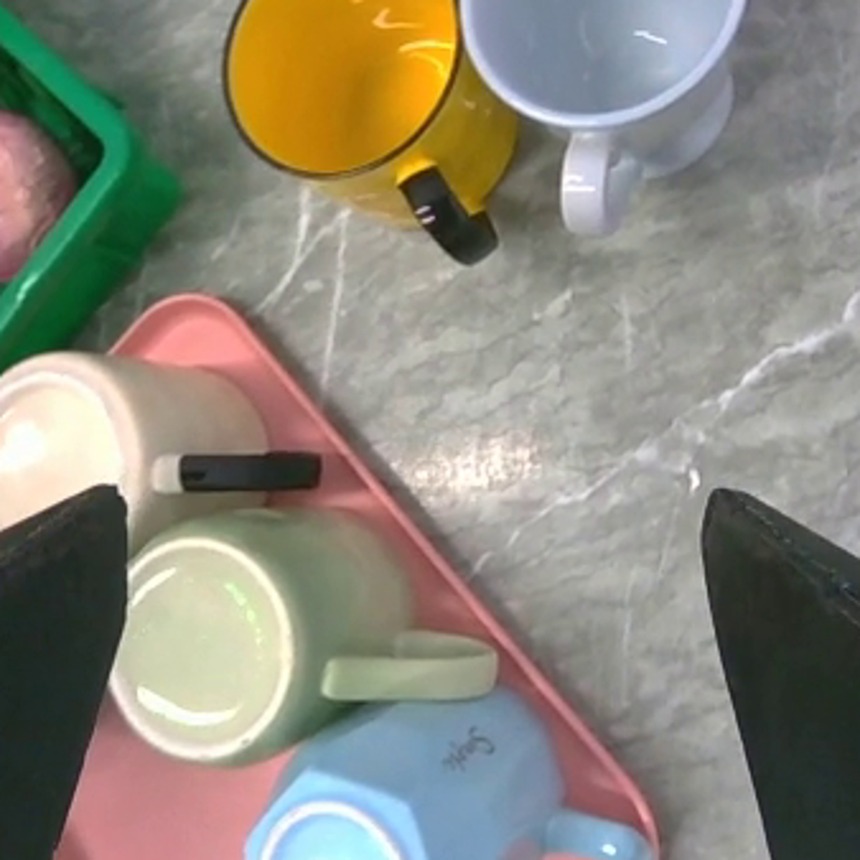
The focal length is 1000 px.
If the photo were rotated 180 degrees, which side would the green mug at (268, 622) end up on, left or right?
Answer:
Right.
If I tell a helper to swap the blue mug at (405, 833) with the green mug at (268, 622), in which direction would they carry the green mug at (268, 622) across the image, right or left?
Answer:
Right.
